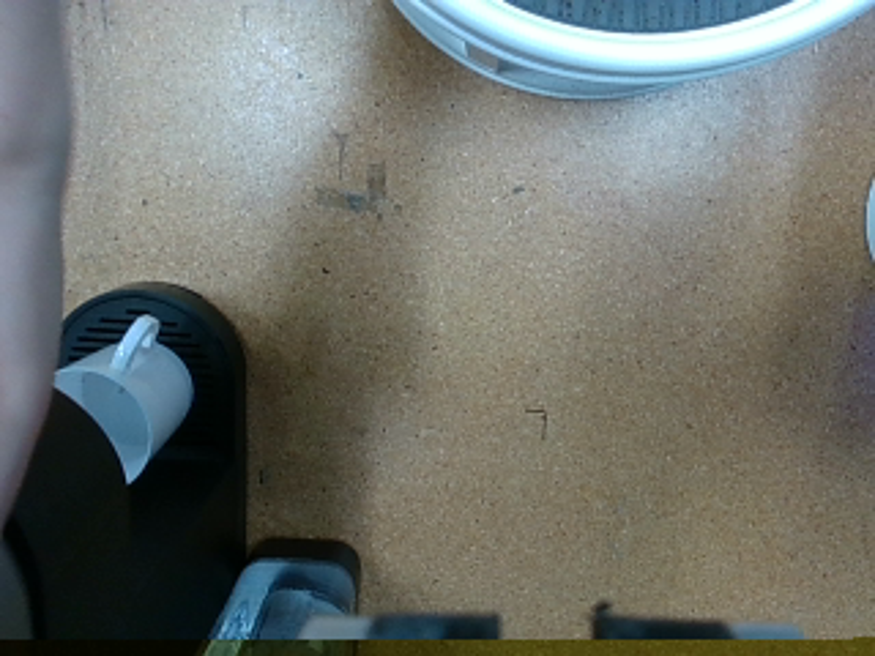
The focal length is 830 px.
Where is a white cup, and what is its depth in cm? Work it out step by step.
Pixel: (135, 389)
Edges: (104, 350), (169, 438)
Size in pixels = sqrt((169 - 104)^2 + (438 - 350)^2) = 109 px
Real size ≈ 6.4 cm
Depth = focal length * real size / size in pixels = 830 * 6.4 / 109 = 48.7 cm
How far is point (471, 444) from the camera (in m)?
0.563
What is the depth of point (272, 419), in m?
0.562
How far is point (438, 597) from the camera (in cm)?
58.9
